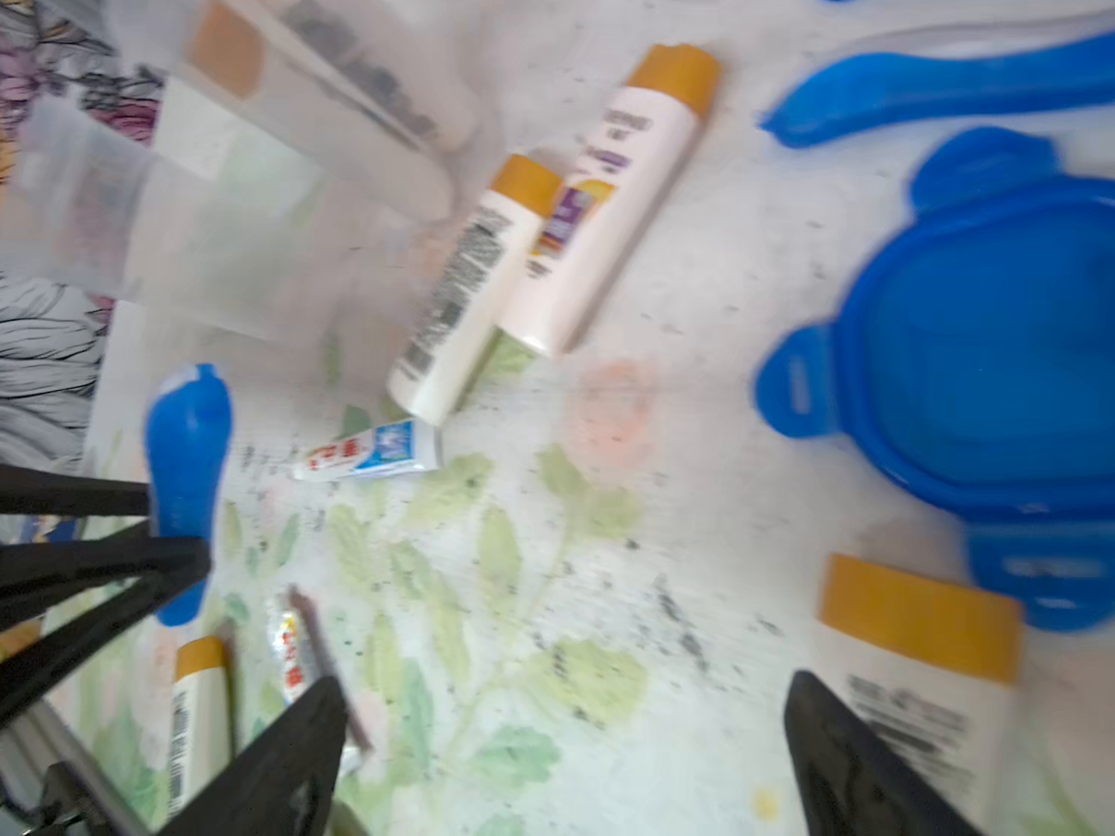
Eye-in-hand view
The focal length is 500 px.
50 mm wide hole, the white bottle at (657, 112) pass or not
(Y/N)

Y

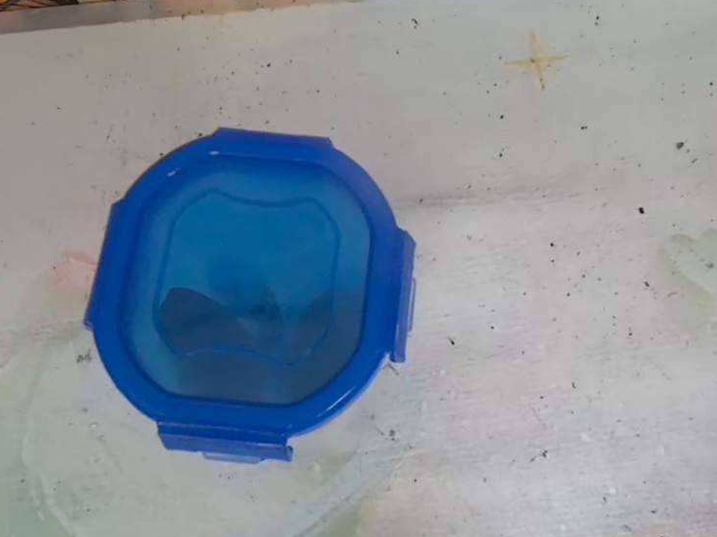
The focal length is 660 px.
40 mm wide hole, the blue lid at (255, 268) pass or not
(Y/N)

N

